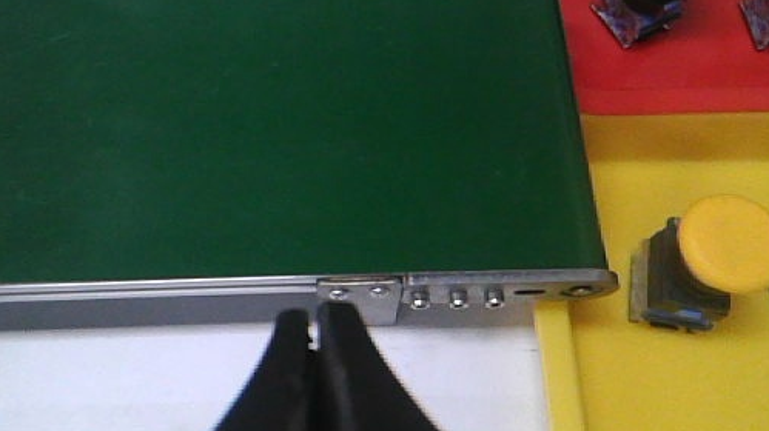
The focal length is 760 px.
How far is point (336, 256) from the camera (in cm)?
29.1
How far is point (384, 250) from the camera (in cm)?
29.1
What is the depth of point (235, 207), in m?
0.301
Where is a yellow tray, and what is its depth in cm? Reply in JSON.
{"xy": [681, 430], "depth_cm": 32.3}
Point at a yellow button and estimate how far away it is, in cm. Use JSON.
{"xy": [734, 245], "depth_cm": 28.0}
